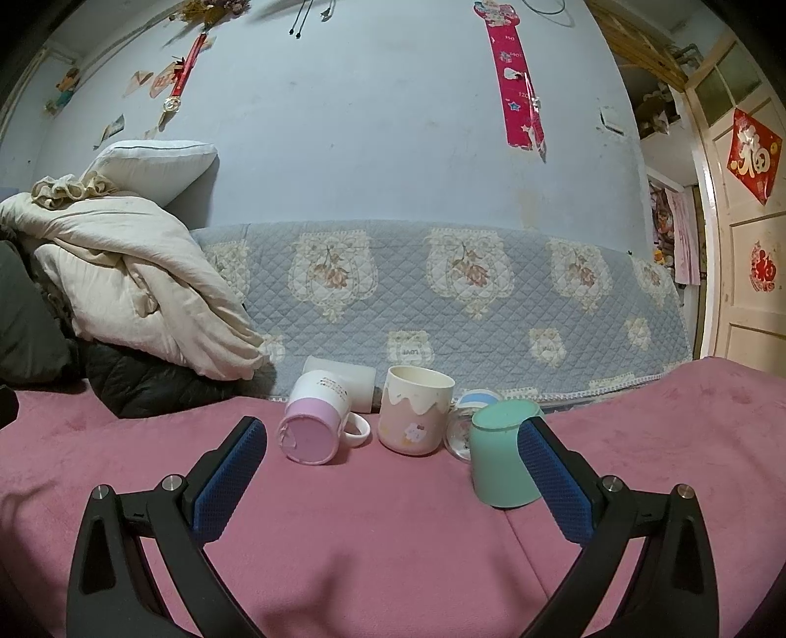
In the real world, how wide is the mug near (416, 395)?

about 0.077 meters

Distance of the quilted cover near (519, 313) relative to the mint-green cup near (503, 481)?

about 0.425 meters

Camera distance of the mint-green cup?

about 0.250 meters

